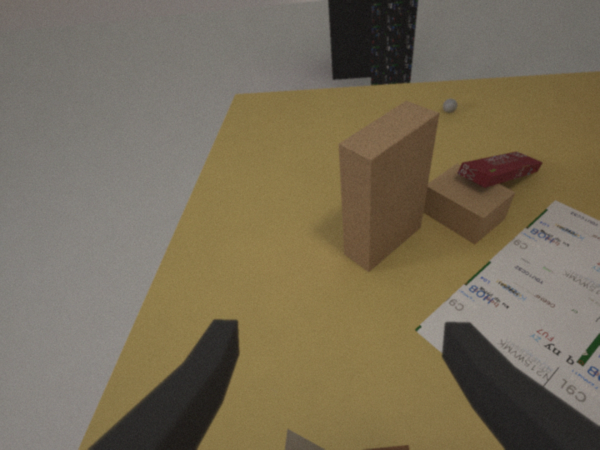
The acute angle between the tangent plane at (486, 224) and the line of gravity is 0°.
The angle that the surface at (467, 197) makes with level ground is 0°.
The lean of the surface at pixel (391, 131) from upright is 90°.
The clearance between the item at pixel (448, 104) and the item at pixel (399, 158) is 28 centimetres.
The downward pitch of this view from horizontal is 46°.
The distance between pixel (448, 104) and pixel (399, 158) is 38 centimetres.
